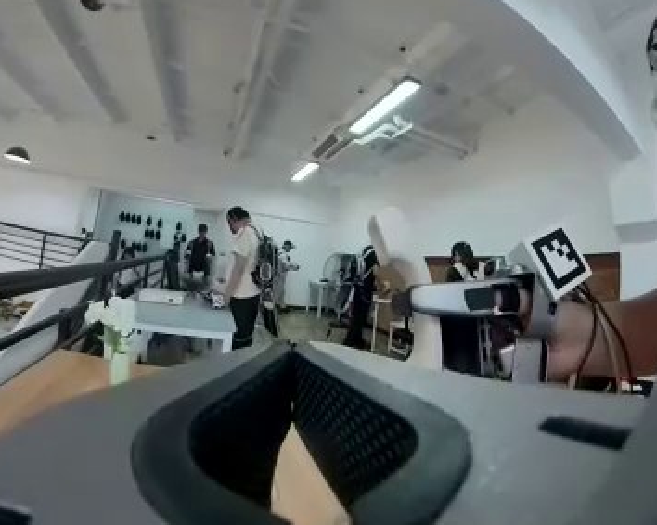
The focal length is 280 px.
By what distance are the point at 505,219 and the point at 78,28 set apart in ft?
19.550

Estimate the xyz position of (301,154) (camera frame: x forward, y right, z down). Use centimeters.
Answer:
(558.9, -53.7, -227.1)

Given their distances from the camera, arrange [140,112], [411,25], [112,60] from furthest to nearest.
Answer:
[140,112], [112,60], [411,25]

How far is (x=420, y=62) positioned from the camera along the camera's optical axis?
2.356m

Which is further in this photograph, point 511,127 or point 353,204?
point 353,204

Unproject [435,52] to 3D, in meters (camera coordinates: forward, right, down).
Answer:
(2.230, 1.129, -1.991)

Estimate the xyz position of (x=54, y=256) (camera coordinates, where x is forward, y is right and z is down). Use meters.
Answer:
(4.515, -5.977, 0.159)

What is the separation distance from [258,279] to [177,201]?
15.272 feet

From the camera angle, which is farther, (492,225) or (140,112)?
(140,112)

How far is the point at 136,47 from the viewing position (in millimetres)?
2508

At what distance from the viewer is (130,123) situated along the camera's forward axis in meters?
4.776

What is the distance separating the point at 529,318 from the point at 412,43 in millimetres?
3082

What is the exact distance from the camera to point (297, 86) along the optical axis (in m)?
3.240

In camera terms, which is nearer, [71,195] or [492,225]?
[492,225]

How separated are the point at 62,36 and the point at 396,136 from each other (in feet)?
15.216

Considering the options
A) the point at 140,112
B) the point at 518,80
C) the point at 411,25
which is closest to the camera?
the point at 411,25

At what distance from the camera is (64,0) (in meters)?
1.453

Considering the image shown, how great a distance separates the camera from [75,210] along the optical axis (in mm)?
4689

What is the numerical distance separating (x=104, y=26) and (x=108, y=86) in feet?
5.618

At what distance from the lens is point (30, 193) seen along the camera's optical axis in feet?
13.122

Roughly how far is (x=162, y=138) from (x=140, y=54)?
2869mm

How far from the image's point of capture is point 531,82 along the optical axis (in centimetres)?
230.4

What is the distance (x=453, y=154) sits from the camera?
3.572 metres
